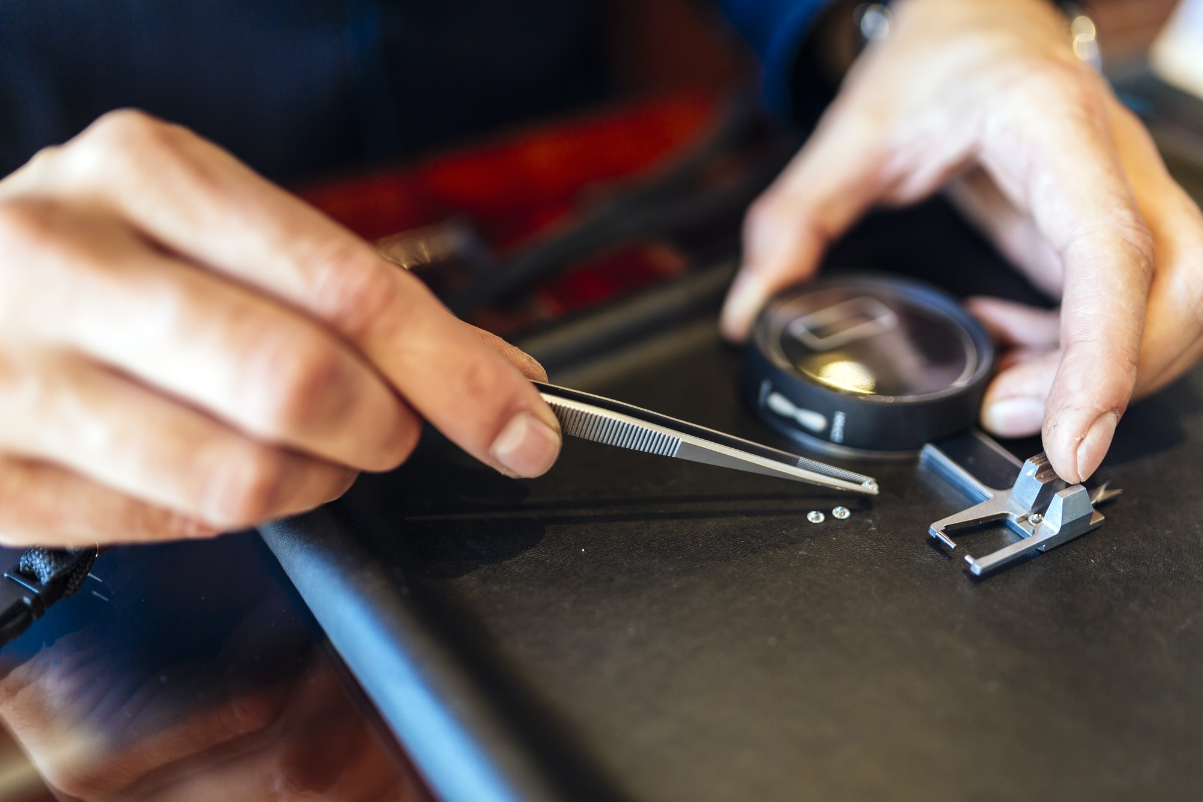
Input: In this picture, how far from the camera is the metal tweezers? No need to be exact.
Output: Around 235 mm.
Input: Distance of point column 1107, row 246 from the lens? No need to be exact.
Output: Maybe 260 mm.
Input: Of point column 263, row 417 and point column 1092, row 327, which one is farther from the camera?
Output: Point column 1092, row 327 sits farther back.
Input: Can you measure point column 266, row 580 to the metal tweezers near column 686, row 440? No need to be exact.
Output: ~99 mm
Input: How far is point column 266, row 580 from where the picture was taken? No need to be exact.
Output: 241 mm or so.
